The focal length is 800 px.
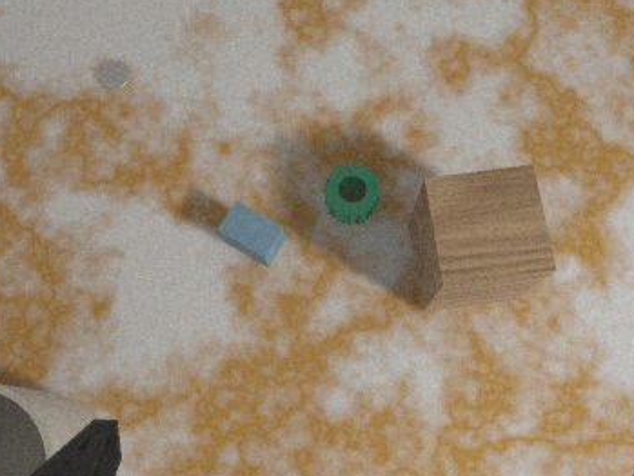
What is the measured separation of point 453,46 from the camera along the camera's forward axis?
463 millimetres

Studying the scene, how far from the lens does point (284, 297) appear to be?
42.9 centimetres

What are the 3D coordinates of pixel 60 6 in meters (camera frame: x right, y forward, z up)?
(-0.154, 0.473, 0.139)

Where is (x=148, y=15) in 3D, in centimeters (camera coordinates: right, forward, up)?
(-10.1, 47.1, 13.3)

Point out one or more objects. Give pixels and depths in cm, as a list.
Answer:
- coin (113, 75): 46.0 cm
- block (480, 237): 35.4 cm
- gear (351, 180): 43.3 cm

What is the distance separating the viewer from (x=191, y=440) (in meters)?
0.411

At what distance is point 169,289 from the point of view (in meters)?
0.431

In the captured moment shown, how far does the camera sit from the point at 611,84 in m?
0.456

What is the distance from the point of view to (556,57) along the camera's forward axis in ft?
1.510

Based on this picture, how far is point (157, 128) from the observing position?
1.487 feet

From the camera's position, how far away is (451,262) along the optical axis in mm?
351

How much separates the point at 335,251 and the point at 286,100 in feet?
0.307

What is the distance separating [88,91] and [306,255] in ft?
0.525
